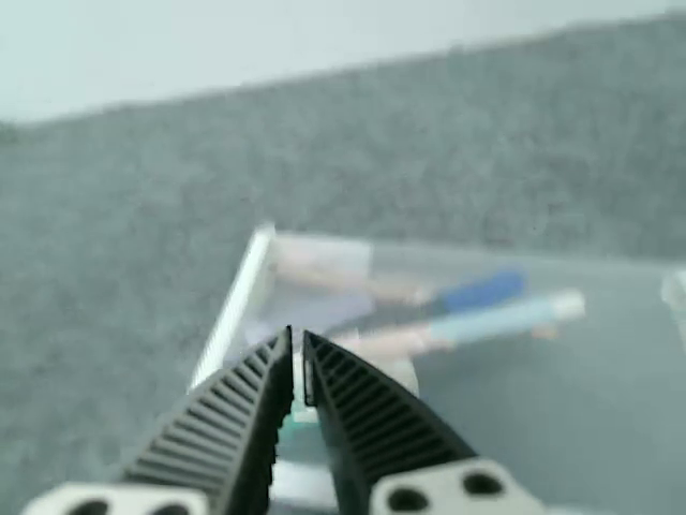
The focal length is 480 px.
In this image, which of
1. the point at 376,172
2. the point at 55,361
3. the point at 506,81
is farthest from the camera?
the point at 506,81

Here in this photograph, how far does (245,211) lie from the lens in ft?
1.082

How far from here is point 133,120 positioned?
1.431 feet

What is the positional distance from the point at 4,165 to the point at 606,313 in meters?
0.455

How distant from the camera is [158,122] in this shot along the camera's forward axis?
1.406 ft

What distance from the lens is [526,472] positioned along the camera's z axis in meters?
0.191

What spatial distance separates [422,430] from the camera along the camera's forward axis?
0.090 metres

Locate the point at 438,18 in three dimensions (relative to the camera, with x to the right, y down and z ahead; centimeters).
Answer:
(8.9, -22.6, 45.7)

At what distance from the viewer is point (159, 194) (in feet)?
1.162

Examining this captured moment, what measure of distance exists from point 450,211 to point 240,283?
0.459 feet

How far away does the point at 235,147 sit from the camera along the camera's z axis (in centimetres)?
38.8

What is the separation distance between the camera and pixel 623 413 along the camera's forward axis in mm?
203

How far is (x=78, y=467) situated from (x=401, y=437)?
0.191 m

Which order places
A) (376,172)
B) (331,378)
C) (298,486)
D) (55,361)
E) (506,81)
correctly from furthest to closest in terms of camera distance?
(506,81) → (376,172) → (55,361) → (298,486) → (331,378)

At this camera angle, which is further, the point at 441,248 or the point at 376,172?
the point at 376,172

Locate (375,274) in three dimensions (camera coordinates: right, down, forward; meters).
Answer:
(0.018, 0.008, 0.273)

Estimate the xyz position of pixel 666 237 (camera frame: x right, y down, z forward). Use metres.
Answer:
(0.181, -0.012, 0.273)

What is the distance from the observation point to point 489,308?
244mm

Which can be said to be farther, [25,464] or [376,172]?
[376,172]

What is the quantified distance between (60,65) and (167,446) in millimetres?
443

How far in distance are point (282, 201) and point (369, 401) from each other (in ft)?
0.816

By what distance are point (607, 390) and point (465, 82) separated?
30.1cm
